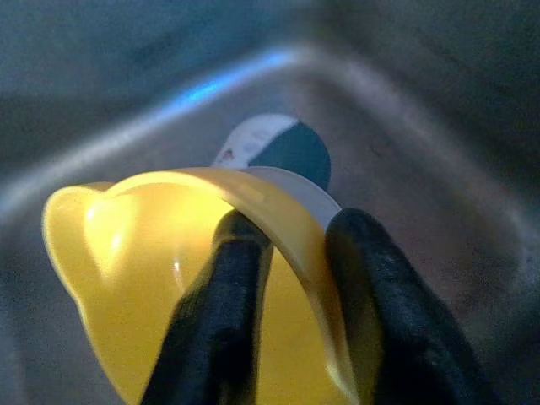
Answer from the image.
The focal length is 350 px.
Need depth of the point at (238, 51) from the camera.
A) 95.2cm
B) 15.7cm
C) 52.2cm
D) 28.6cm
D
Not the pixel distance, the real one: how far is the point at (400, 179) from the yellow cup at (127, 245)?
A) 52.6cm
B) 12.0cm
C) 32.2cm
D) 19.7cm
D
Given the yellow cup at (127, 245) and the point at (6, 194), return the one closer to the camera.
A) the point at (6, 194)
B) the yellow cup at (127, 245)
B
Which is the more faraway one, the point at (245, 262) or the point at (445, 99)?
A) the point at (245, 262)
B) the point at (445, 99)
B
